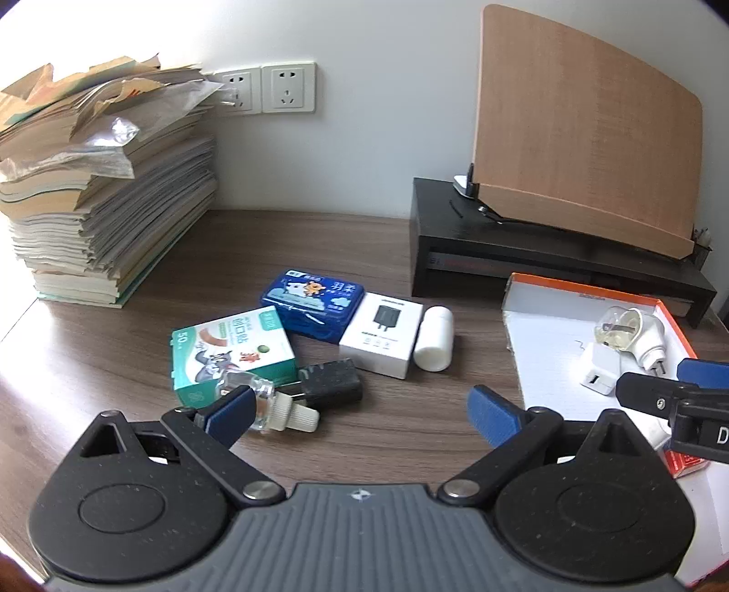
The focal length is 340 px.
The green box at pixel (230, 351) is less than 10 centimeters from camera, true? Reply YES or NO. NO.
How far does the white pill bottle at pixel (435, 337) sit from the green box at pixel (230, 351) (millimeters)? Roughly 168 millimeters in a straight line.
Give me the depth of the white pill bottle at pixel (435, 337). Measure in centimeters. Approximately 28.1 centimeters.
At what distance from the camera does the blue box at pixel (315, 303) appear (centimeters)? Looks like 30.5 centimeters.
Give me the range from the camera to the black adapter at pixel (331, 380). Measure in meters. Estimated at 0.252 meters.
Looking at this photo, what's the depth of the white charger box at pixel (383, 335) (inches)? Maybe 11.2 inches.
